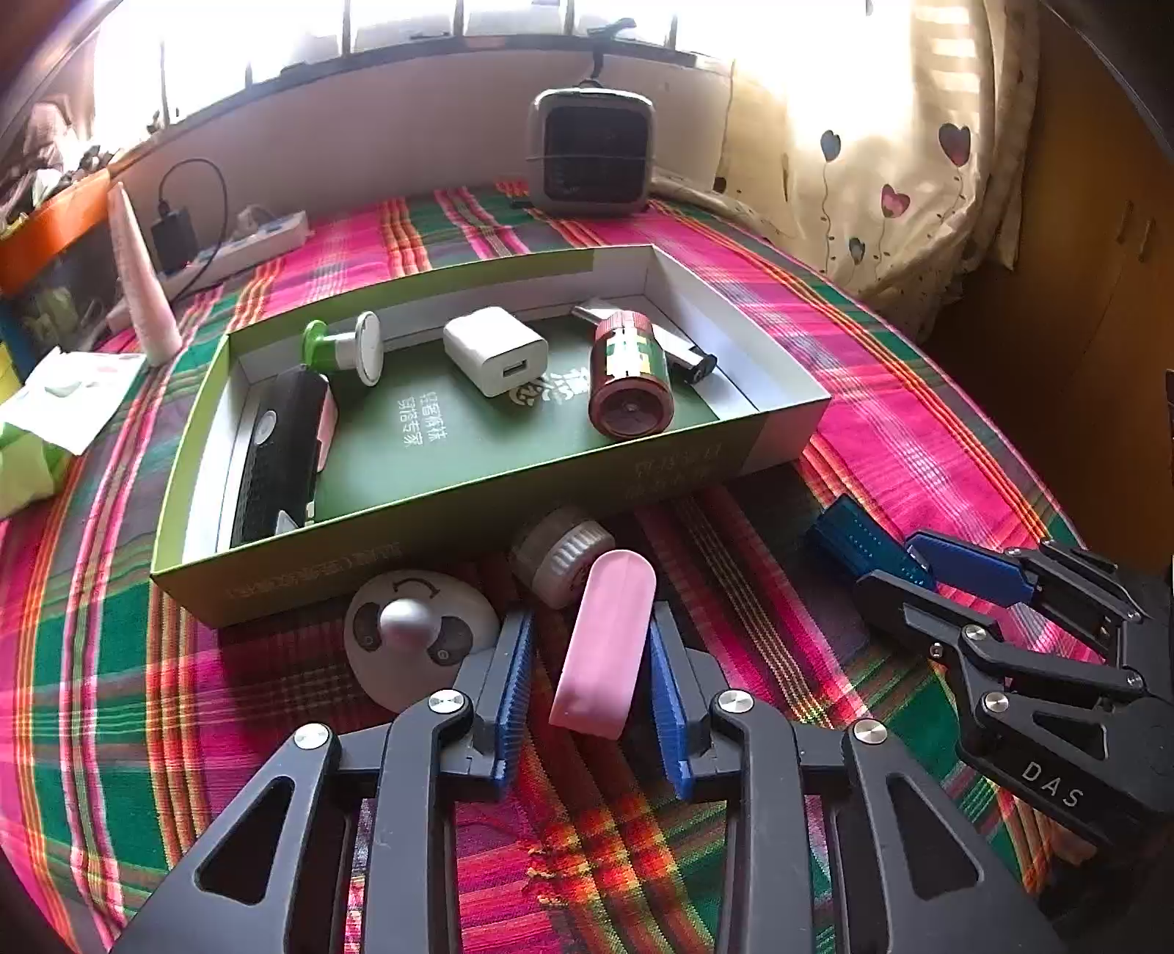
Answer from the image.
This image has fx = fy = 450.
The distance between the lens and the white charger is 17.6 cm.
For the pink oblong clip, the width is 1.8 cm.
In camera coordinates, the pink oblong clip has a depth of 9.8 cm.
